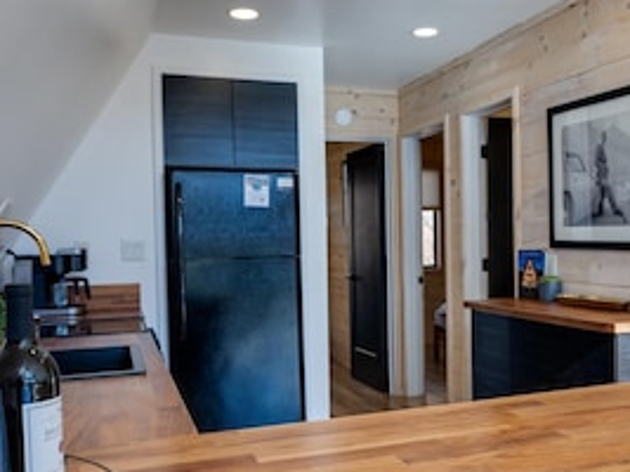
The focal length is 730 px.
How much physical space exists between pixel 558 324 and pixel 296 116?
7.37 ft

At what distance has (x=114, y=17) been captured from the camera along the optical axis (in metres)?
2.98

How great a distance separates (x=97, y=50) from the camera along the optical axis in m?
3.09

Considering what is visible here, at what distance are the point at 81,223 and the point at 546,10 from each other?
9.20 feet

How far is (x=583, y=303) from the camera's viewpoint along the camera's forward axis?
337 centimetres

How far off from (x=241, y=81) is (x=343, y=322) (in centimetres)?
372

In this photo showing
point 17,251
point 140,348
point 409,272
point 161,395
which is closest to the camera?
point 161,395

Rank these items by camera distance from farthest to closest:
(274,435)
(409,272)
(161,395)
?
(409,272) → (161,395) → (274,435)

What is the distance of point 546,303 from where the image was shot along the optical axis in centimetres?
359

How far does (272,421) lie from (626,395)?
321cm

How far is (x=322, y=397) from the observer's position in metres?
4.62

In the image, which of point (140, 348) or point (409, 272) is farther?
point (409, 272)

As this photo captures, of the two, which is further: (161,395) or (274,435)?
(161,395)

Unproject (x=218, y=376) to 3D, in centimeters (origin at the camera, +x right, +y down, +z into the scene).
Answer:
(-55, 83, 436)

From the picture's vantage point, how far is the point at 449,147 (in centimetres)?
505

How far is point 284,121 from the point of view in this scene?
459cm

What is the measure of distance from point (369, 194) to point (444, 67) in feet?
4.63

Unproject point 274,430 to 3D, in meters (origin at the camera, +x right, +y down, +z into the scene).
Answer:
(-0.07, 0.35, 1.30)

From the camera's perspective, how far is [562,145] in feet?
12.1

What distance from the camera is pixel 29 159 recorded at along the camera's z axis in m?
3.21

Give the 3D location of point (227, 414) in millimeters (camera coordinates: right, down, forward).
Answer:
(-499, 1063, 4399)

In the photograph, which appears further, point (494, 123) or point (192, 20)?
point (494, 123)

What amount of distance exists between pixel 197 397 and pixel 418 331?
2071mm
